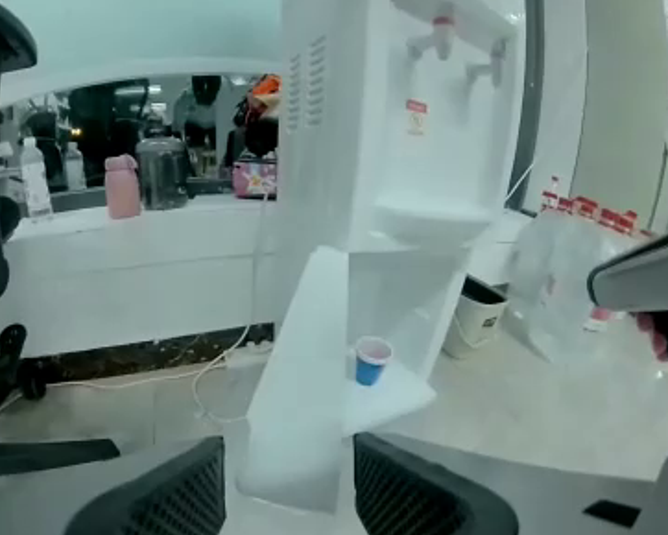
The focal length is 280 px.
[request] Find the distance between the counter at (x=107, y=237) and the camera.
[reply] Around 0.433 meters
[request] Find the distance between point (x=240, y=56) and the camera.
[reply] Around 0.703 meters
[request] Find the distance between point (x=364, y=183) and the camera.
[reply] Around 0.298 meters
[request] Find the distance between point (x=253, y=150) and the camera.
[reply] Around 0.664 meters
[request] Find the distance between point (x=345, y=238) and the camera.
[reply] Around 0.318 meters
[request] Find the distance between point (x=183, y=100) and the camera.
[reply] Around 0.714 meters
